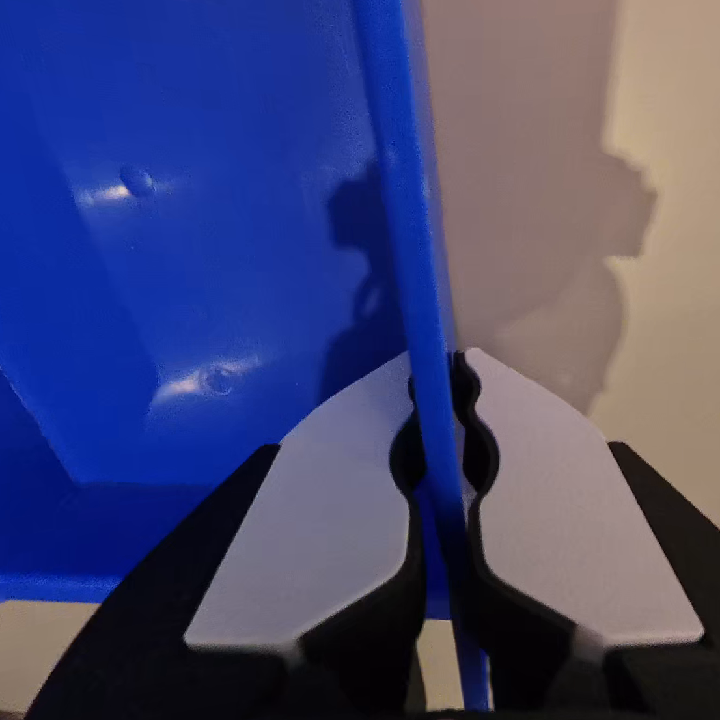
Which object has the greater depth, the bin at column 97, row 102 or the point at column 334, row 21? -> bin at column 97, row 102
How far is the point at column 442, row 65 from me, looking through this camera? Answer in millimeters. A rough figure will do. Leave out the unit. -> 143
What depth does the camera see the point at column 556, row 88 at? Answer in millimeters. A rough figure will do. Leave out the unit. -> 137
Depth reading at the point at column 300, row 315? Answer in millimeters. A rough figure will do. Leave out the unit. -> 187
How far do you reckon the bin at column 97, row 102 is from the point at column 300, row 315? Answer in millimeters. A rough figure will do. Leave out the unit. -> 81
